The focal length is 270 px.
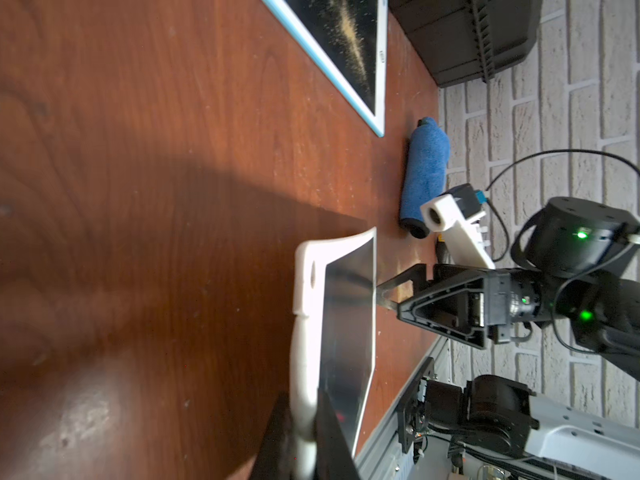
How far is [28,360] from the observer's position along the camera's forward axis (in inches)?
3.28

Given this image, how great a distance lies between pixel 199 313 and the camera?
0.135 m

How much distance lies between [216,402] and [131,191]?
10.9 centimetres

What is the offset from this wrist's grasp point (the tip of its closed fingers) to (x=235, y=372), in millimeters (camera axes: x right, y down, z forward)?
(-44, 19, 58)

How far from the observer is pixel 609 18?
537 millimetres

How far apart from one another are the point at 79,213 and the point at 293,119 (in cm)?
15.0

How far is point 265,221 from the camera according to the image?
177 millimetres

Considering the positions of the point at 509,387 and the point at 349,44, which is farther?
the point at 509,387

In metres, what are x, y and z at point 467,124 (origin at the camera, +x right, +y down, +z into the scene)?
(0.347, -0.256, 0.667)

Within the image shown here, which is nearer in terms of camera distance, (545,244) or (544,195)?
(545,244)

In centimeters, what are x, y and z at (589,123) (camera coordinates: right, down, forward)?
(51.5, -20.9, 55.7)

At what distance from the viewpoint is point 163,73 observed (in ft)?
0.410

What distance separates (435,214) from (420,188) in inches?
4.65

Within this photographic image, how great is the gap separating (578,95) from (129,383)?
2.640 feet

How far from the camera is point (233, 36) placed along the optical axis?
16.0cm

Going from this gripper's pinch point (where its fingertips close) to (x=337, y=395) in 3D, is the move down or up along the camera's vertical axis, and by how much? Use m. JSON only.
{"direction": "down", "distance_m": 0.029}

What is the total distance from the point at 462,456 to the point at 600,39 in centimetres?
87.6

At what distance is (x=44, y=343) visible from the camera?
3.42 inches

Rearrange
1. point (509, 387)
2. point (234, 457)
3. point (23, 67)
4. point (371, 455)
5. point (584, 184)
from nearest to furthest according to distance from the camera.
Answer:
point (23, 67), point (234, 457), point (371, 455), point (509, 387), point (584, 184)

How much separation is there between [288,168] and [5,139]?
5.60 inches

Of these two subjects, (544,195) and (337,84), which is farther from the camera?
(544,195)

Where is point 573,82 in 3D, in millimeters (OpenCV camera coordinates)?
(492, -287, 566)

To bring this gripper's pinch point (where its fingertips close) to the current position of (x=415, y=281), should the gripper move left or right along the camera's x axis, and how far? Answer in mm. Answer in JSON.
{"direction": "right", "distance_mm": 106}

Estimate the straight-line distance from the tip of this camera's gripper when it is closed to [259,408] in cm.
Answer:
9.2

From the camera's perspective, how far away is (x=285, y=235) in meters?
0.193

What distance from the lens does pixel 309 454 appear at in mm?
74

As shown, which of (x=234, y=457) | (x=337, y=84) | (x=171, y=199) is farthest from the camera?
(x=337, y=84)
